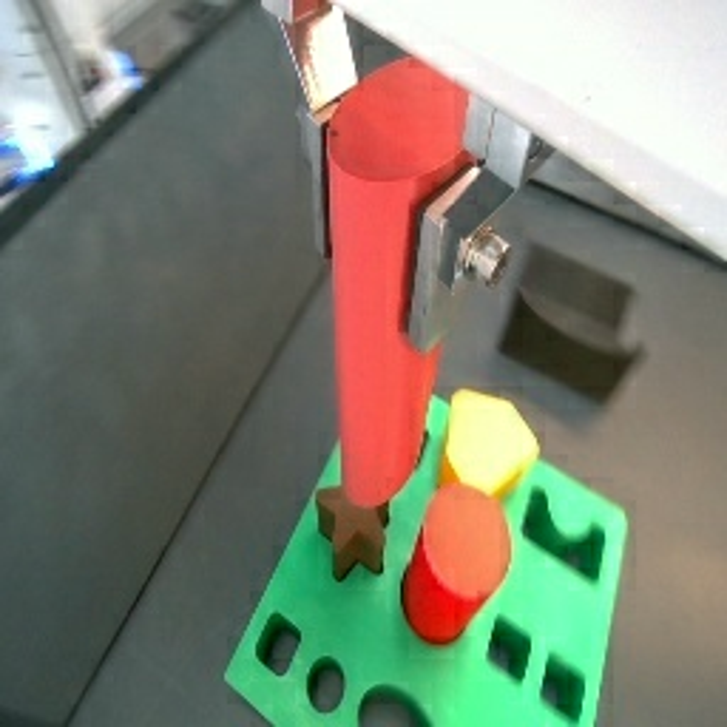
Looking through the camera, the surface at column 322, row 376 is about 18.5 inches away.
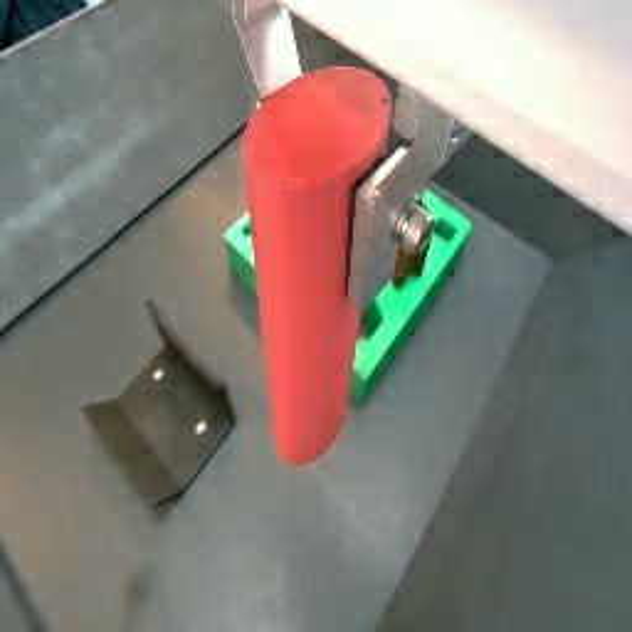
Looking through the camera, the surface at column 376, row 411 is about 17.4 inches away.
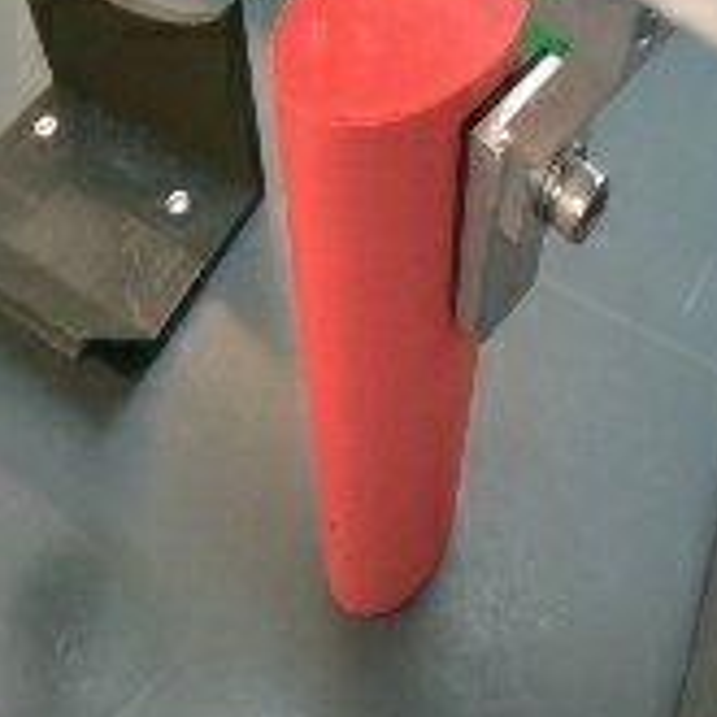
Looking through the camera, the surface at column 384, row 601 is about 8.4 inches away.
